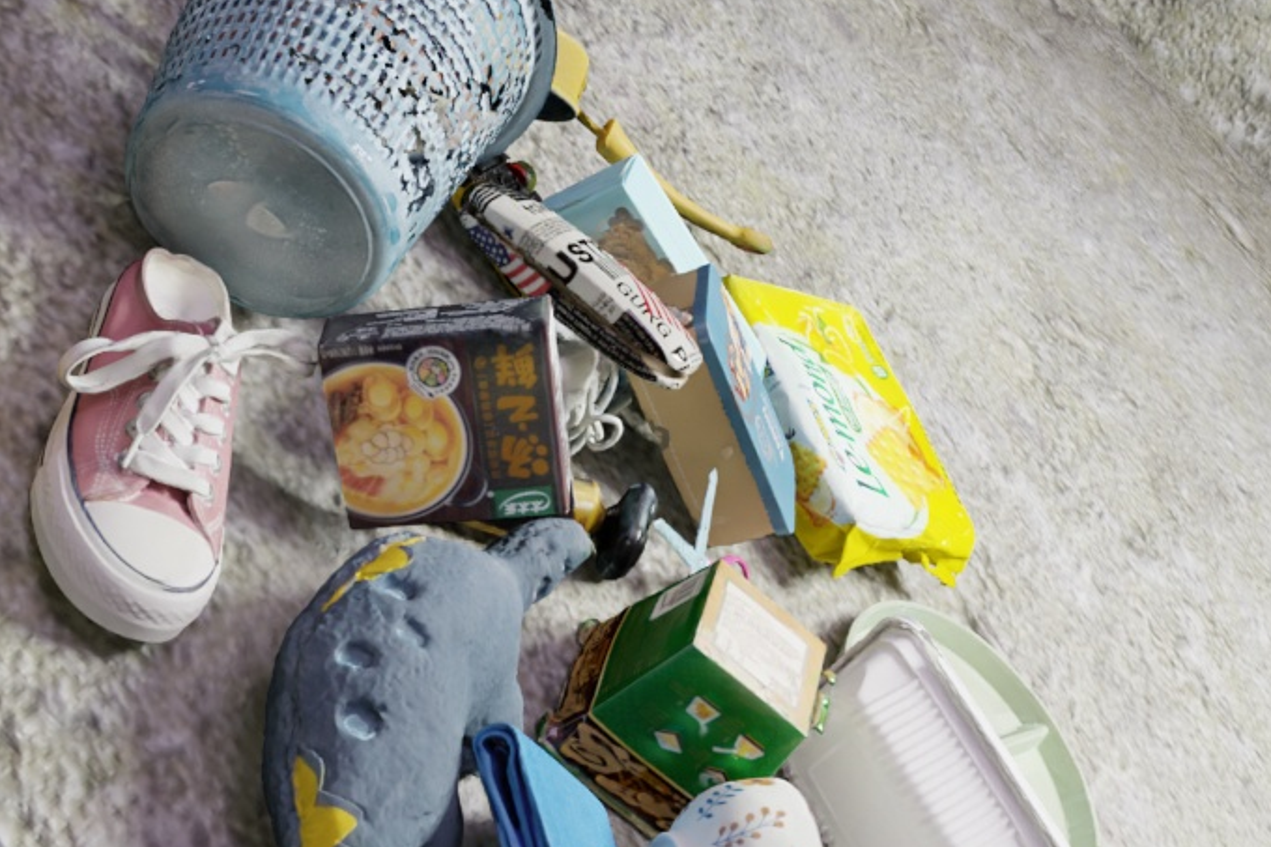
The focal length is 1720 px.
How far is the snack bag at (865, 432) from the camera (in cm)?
121.3
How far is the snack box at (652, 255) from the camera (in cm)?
111.3
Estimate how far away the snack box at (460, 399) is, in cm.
85.8
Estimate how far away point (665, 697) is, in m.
0.86
